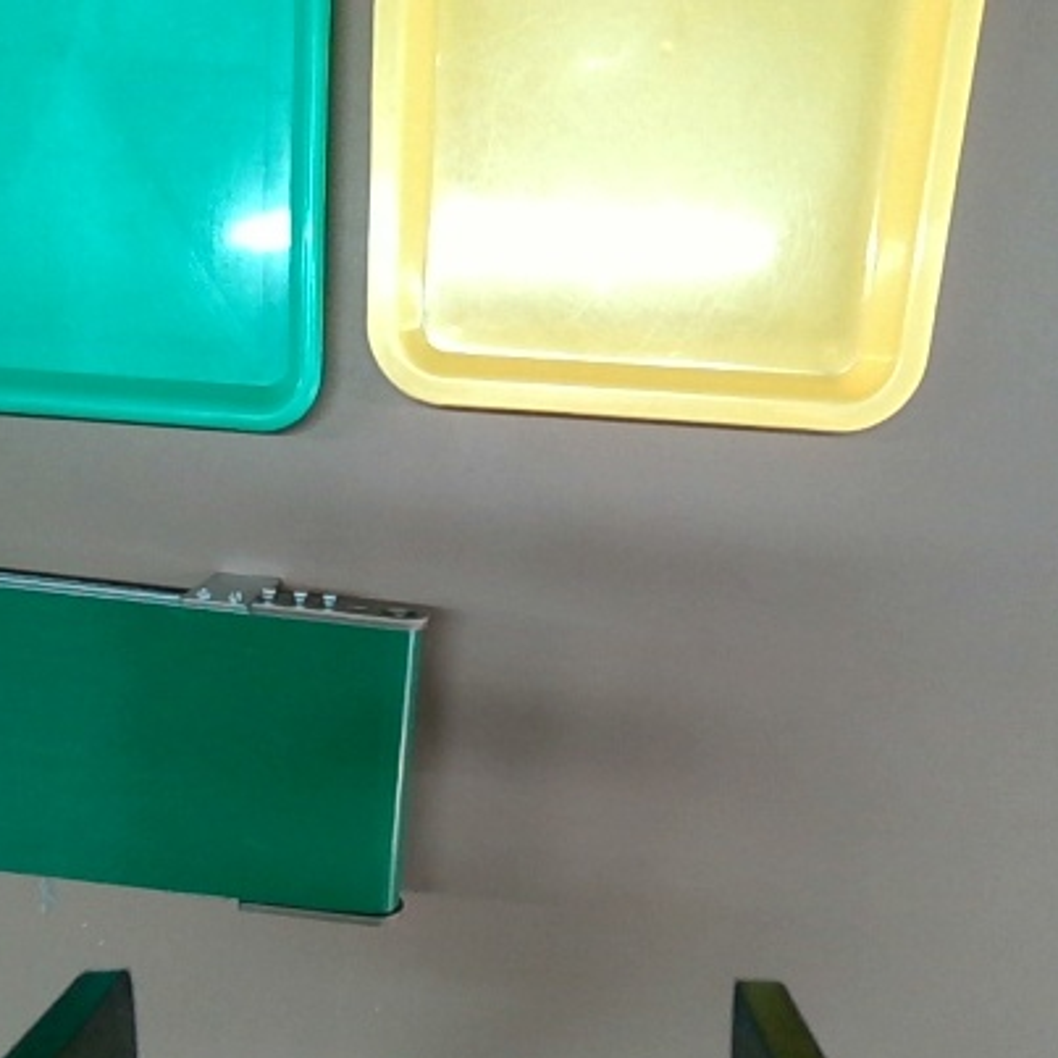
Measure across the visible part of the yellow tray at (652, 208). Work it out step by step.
True size: about 26.4 cm
Edges: (374, 215), (949, 215)
Apparent size = 949 - 374 = 575 px
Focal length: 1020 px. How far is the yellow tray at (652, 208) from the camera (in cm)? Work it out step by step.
Depth = focal length * true size / apparent size = 1020 * 26.4 / 575 = 46.8 cm
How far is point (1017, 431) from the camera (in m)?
0.504
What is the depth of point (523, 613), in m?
0.537
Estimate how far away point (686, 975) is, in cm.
58.7
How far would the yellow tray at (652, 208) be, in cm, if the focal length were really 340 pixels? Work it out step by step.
Depth = focal length * true size / apparent size = 340 * 26.4 / 575 = 15.6 cm
